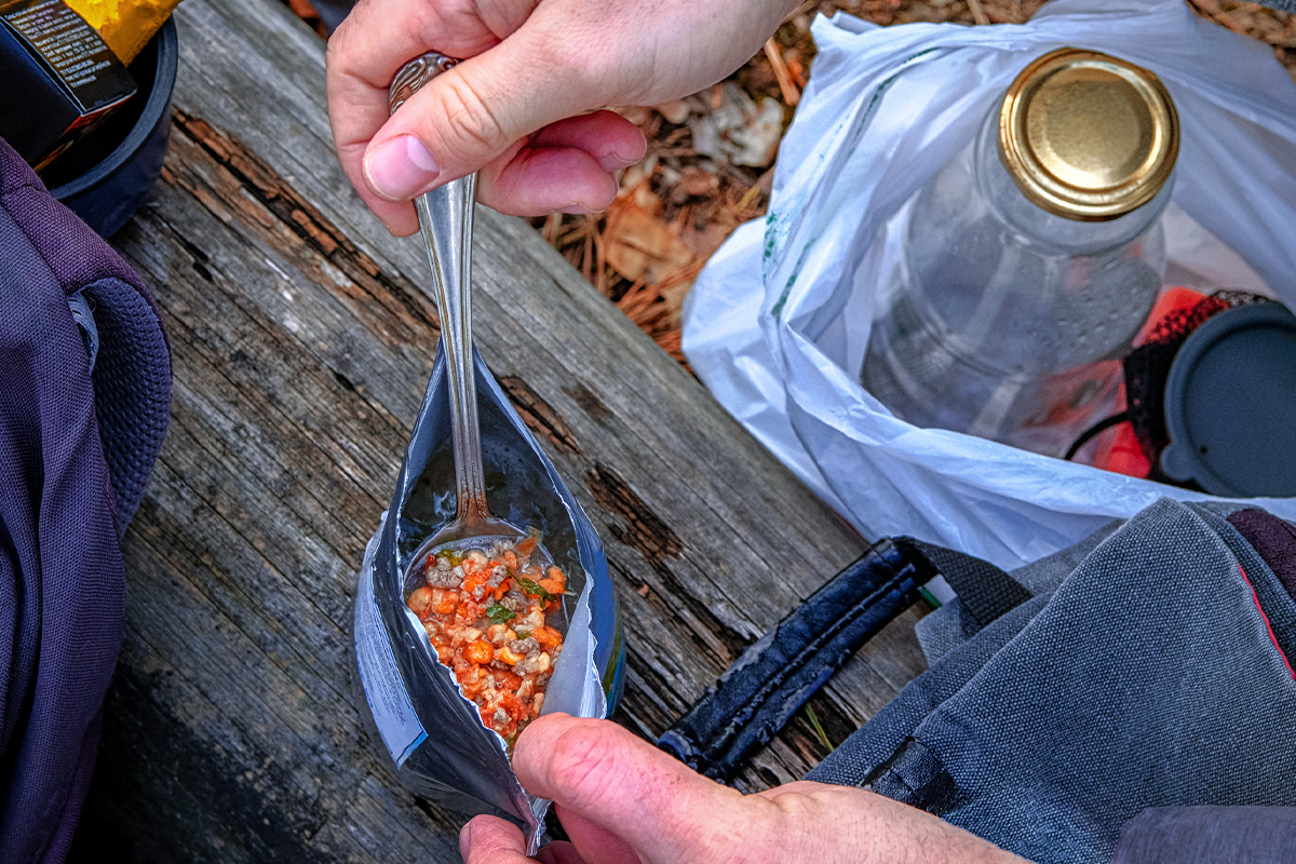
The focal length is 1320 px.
[request] I'm about to grab the gold jar lid near (1088,134). How wide is it? Answer in centimeters.
[reply] About 6.8 centimeters.
[request] Depth reading at the metal spoon near (455,333)? Answer in centimeters.
[reply] About 39.1 centimeters.
[request] In this picture, how far from the camera is the gold jar lid near (1088,134)? Answer in centimeters.
[reply] About 50.2 centimeters.
[request] Let me check the distance from the gold jar lid near (1088,134) to the foil food pouch near (406,650). Answer in centimeters.
[reply] About 32.0 centimeters.
